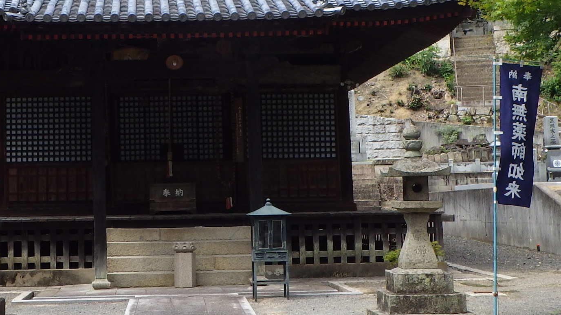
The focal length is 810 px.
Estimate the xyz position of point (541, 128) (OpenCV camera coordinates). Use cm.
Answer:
(958, -113, 3134)

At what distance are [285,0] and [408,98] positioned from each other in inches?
1098

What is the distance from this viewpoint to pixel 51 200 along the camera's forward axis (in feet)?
50.8

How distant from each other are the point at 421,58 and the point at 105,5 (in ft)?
102

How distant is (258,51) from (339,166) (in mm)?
3262

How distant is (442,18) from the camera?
13.7 meters

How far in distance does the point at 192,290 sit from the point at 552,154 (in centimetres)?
1578

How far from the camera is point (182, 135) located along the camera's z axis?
1613cm

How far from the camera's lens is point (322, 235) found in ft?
50.2

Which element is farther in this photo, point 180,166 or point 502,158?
point 180,166

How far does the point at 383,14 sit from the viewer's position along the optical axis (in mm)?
13606

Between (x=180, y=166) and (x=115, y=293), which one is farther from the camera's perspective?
(x=180, y=166)

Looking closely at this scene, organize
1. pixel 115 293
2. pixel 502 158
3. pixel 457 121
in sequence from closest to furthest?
pixel 502 158, pixel 115 293, pixel 457 121

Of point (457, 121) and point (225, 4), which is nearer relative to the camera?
point (225, 4)

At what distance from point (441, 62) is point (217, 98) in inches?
1114

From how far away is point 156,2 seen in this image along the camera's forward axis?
1359cm

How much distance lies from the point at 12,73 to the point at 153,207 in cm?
371

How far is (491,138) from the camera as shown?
35.2 meters

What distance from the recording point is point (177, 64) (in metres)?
14.4

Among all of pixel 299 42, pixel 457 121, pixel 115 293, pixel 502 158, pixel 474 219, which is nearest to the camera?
pixel 502 158

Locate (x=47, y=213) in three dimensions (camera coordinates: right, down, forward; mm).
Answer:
(-4522, 1089, 15384)

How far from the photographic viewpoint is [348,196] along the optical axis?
1651 centimetres

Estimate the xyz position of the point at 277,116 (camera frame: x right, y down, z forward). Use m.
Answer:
(-0.07, -0.83, 16.22)
